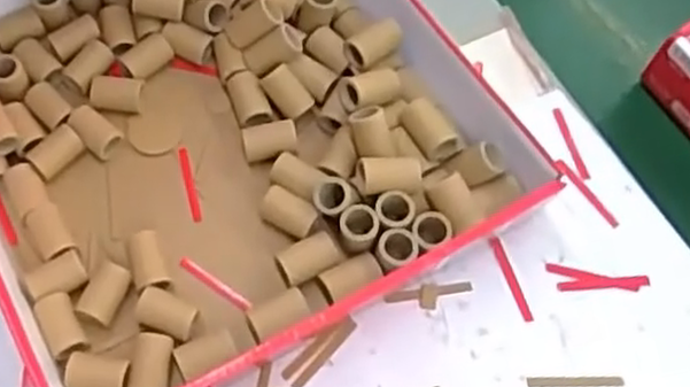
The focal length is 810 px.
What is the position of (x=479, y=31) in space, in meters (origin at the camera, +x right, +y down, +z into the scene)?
(0.071, -0.088, 0.449)

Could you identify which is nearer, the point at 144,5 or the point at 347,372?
the point at 347,372

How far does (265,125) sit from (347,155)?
0.042m

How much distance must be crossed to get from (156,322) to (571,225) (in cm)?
19.7

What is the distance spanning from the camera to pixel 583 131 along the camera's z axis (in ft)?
1.386

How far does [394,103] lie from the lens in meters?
0.392

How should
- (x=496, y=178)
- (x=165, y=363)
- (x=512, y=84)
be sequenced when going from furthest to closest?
(x=512, y=84) > (x=496, y=178) > (x=165, y=363)

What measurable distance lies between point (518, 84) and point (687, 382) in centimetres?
15.5

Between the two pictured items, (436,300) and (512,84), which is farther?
(512,84)

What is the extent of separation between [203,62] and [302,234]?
0.371 ft

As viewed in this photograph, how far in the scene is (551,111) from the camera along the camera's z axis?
0.425 meters

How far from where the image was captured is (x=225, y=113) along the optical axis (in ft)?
1.326

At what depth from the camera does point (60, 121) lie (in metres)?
0.383

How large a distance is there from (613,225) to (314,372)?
156 millimetres

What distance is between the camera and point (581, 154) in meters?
0.417

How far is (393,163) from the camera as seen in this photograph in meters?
0.366

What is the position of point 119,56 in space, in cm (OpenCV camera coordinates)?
(-11.6, -7.1, 40.3)

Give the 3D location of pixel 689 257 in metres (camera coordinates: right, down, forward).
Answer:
(0.151, 0.028, 0.394)

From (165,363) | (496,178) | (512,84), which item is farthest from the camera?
(512,84)

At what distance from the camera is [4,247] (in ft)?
1.169

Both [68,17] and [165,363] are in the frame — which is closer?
[165,363]

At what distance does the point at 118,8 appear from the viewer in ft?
1.342

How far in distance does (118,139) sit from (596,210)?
23.0 centimetres
